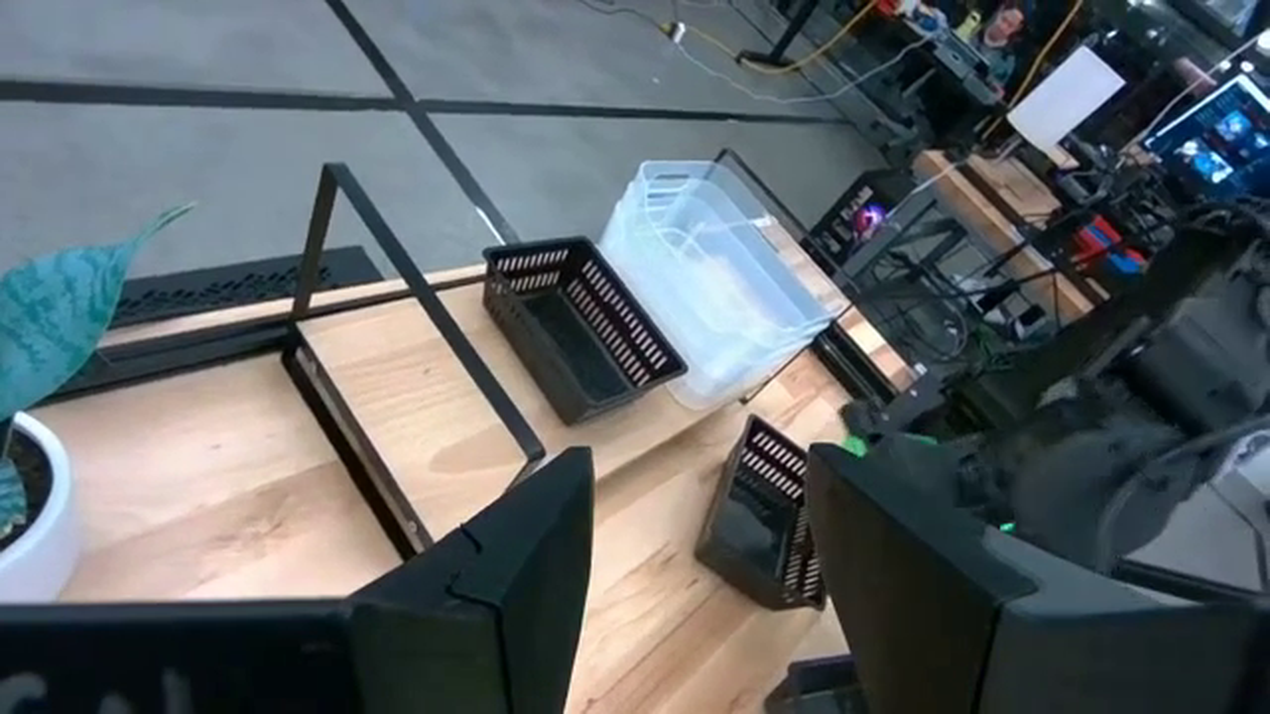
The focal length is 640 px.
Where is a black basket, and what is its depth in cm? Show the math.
Position in the image: (592, 348)
Edge pixels: (518, 356), (624, 283)
Apparent span = sqrt((624 - 518)**2 + (356 - 283)**2) = 129 px
Real span ~ 10.7 cm
Distance = focal length * real span / apparent span = 640 * 10.7 / 129 = 53.1 cm
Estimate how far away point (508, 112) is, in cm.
246.7
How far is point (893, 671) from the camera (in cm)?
7.7
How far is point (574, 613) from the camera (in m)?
0.088
